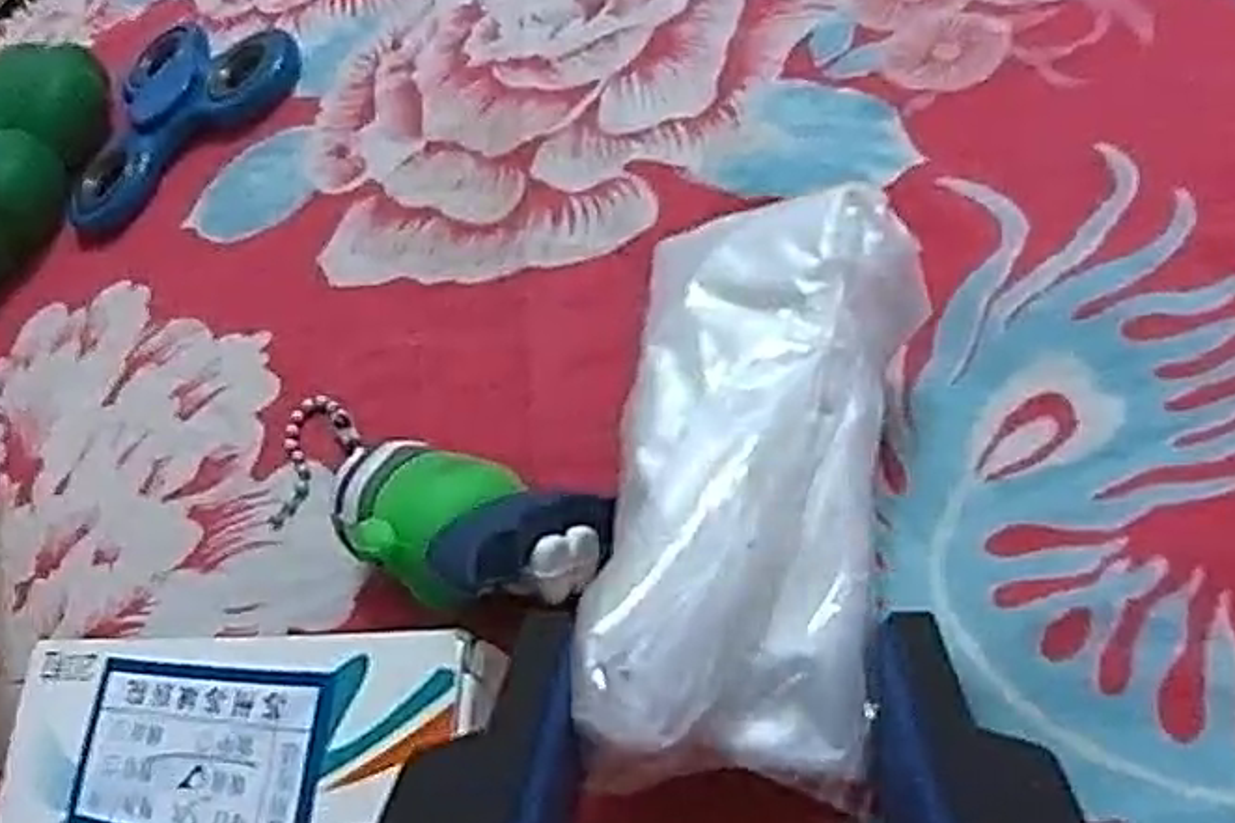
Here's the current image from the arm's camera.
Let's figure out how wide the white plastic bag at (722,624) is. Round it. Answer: 1 in
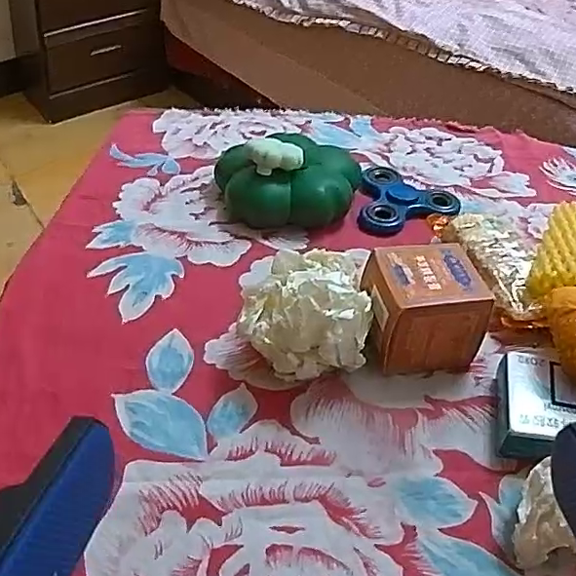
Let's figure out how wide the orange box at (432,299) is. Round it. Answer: 2 in
